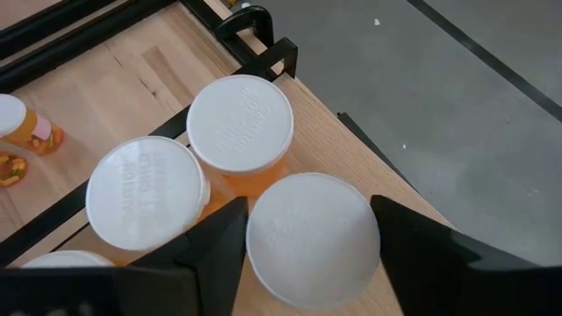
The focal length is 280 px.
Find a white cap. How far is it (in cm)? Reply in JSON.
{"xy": [313, 240], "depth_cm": 9.6}
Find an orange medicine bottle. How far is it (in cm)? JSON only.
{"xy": [28, 131], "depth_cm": 29.1}
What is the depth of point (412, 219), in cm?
8.2
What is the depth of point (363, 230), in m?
0.096
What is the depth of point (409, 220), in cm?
8.1
